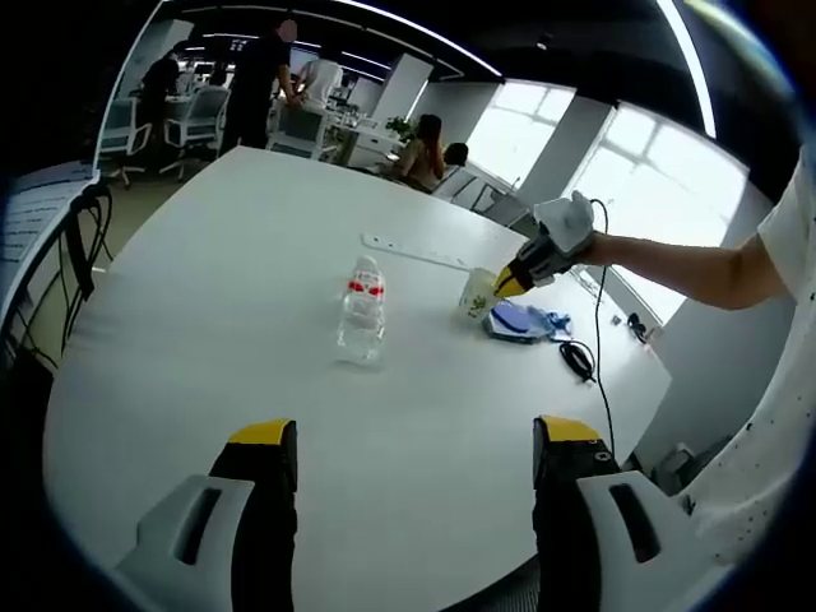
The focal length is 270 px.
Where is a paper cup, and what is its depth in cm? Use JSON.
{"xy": [477, 300], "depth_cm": 43.8}
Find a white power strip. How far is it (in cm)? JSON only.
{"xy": [378, 242], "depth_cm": 56.2}
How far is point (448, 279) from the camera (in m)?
0.576
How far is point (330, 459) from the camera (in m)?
0.205
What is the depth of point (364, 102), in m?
4.836
